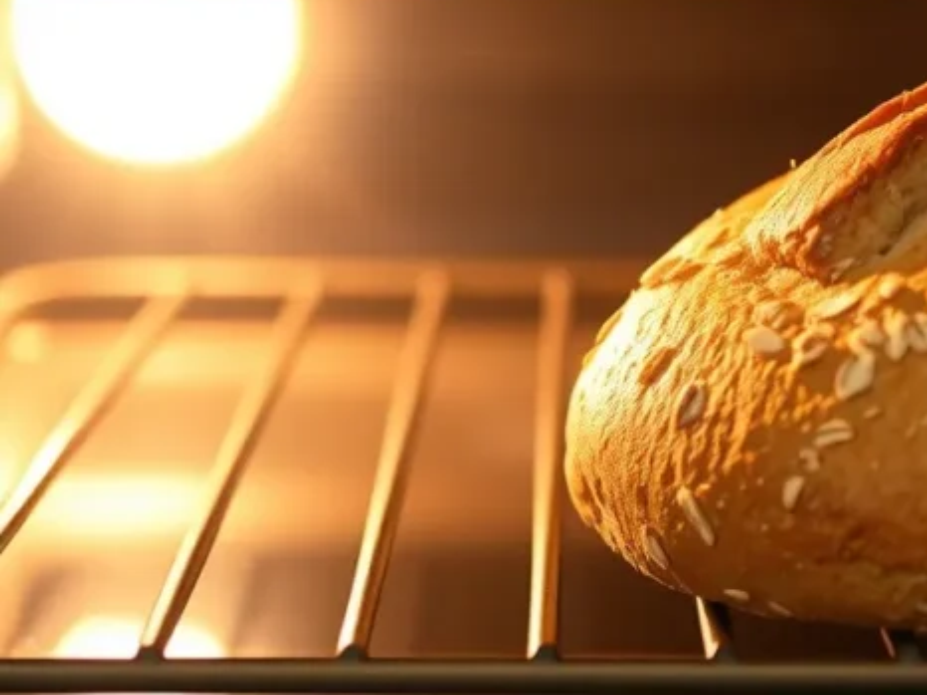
What distance separates the metal rack bar located at (392, 463) from the camera? Use meters. Tell me briefly.
The camera is separated from the metal rack bar located at (392, 463) by 0.951 m.
What distance separates the point at (337, 226) from the camera? Use meters. Tell me briefly.
The camera is separated from the point at (337, 226) by 1.120 m.
What distance separates the point at (438, 243) from the camera? Use meters. Tell me briefly.
The camera is separated from the point at (438, 243) by 1.128 m.
